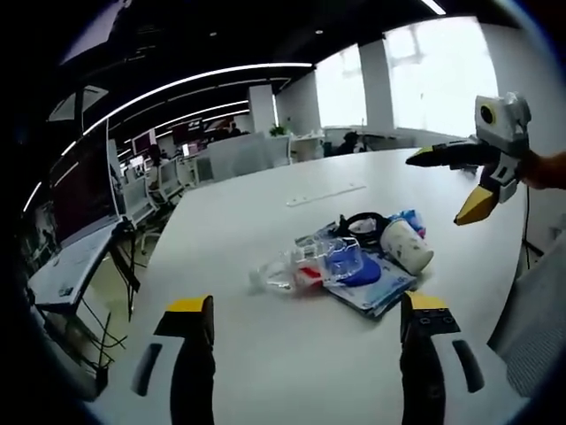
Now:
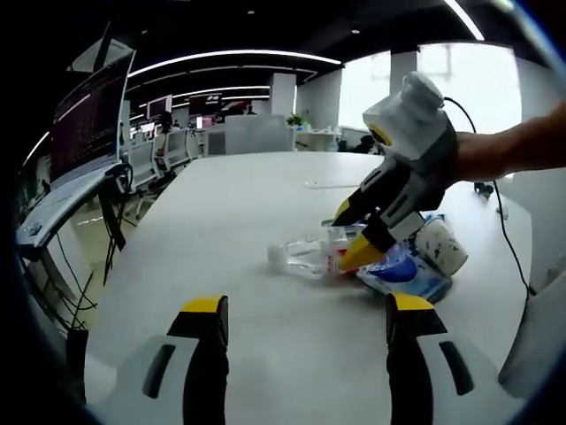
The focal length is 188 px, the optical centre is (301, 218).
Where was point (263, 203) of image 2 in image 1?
[247, 230]
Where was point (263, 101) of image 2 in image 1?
[245, 115]
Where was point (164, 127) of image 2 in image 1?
[155, 160]
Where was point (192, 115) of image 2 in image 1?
[178, 144]
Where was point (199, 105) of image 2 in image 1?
[182, 133]
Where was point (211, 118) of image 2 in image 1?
[196, 143]
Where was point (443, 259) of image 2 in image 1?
[406, 259]
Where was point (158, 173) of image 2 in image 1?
[155, 207]
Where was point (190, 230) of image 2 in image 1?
[190, 265]
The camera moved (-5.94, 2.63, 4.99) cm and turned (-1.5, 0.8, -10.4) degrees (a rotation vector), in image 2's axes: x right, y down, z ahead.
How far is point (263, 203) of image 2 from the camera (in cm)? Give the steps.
In image 1: (247, 230)
Lens distortion: small
Corrected for the turn = (247, 230) rotated by (1.5, -0.8, 10.4) degrees = (243, 215)
Disparity in x = 243 - 263 = -20 px
Pixels from centre = 243 - 301 = -58 px
Depth = (focal length * move right - pixels from centre * move ahead) / disparity = (188 * (-5.94) - (-58) * 4.99) / (-20) = (-1116.72 - (-289.42)) / (-20) = -827.3 / (-20) = 41.4 cm
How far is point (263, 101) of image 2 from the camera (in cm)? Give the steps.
In image 1: (245, 115)
Lens distortion: too large to triangulate
Estimated depth: about 512.9 cm
